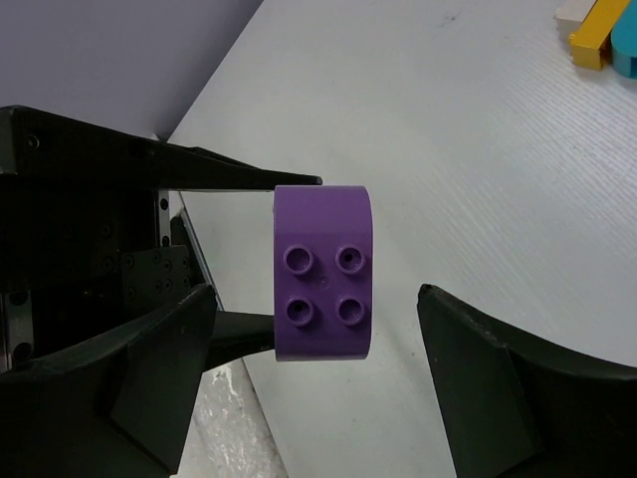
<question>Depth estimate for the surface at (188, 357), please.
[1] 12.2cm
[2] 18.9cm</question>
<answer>1</answer>
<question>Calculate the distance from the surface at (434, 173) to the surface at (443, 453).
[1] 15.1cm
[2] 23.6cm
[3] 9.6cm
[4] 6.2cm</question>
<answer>2</answer>
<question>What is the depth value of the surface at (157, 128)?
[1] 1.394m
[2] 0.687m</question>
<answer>2</answer>
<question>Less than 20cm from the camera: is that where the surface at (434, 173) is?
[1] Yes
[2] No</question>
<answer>2</answer>
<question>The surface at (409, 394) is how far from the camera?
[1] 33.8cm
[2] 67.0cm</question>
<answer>1</answer>
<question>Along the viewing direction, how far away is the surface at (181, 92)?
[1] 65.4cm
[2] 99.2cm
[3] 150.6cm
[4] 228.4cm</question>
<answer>1</answer>
